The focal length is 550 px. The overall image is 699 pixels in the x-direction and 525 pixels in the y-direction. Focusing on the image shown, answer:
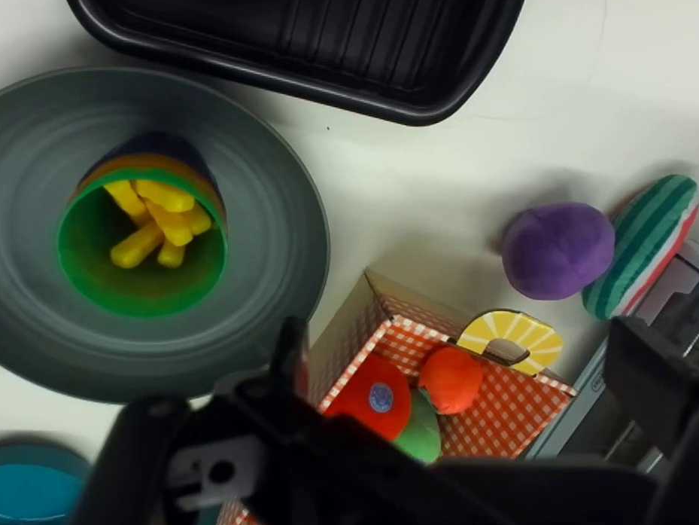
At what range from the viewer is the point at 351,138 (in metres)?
0.38

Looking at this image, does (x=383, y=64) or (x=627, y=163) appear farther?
(x=627, y=163)

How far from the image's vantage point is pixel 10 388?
1.421 ft

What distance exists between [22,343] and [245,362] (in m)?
0.16

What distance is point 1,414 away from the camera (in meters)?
0.44

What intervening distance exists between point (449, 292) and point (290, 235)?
15.2 cm

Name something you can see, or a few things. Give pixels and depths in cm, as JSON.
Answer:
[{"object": "red toy", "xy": [377, 398], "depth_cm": 41.4}, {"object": "rounded red-orange toy", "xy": [452, 380], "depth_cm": 45.5}]

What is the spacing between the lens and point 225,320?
0.43m

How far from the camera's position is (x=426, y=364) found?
0.47 metres

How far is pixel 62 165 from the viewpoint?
348mm

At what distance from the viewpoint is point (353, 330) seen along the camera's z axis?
0.39m

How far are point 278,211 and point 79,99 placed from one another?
0.461 feet

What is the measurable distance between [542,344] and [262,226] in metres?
0.21

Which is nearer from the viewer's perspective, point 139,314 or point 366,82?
point 139,314

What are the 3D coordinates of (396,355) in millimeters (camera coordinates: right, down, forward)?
(41, 81, 481)

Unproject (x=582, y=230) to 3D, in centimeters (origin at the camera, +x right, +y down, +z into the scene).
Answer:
(16.7, -2.3, 39.6)

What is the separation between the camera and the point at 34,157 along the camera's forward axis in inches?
13.42

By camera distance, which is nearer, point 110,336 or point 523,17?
point 523,17
